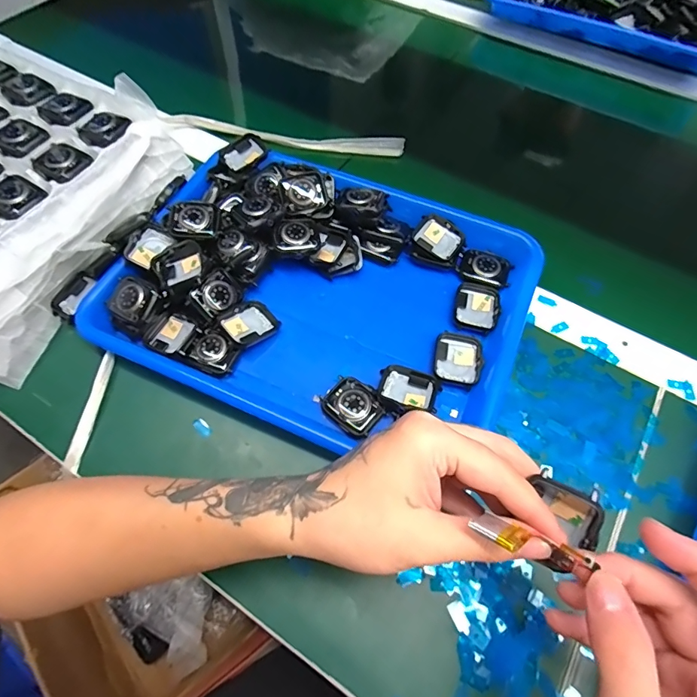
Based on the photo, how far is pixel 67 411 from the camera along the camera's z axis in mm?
330

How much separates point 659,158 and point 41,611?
1.209 metres

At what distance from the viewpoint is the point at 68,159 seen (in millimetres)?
370

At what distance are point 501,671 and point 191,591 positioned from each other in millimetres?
764

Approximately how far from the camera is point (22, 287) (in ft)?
1.104

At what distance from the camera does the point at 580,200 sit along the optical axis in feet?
3.361

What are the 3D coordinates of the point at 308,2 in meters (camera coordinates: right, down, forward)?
(-0.071, -0.611, 0.760)

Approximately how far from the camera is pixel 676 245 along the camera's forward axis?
0.950 metres

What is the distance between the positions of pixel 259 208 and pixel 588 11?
1.760ft

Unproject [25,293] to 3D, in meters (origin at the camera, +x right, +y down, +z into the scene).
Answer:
(-0.256, -0.044, 0.341)

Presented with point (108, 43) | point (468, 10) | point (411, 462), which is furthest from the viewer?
point (108, 43)

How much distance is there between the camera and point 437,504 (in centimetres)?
20.7

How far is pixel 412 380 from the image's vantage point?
0.341 m

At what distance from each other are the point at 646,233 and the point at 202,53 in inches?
40.27

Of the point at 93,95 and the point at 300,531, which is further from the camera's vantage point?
the point at 93,95

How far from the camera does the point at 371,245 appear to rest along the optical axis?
0.397m

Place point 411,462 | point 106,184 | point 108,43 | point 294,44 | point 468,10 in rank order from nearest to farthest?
1. point 411,462
2. point 106,184
3. point 468,10
4. point 108,43
5. point 294,44

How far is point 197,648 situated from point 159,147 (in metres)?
0.881

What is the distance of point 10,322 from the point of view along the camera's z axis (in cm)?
33.4

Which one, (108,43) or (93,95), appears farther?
(108,43)

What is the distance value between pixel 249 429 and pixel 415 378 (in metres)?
0.136

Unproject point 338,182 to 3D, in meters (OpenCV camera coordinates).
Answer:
(-0.009, -0.155, 0.401)

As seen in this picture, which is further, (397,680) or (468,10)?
(468,10)
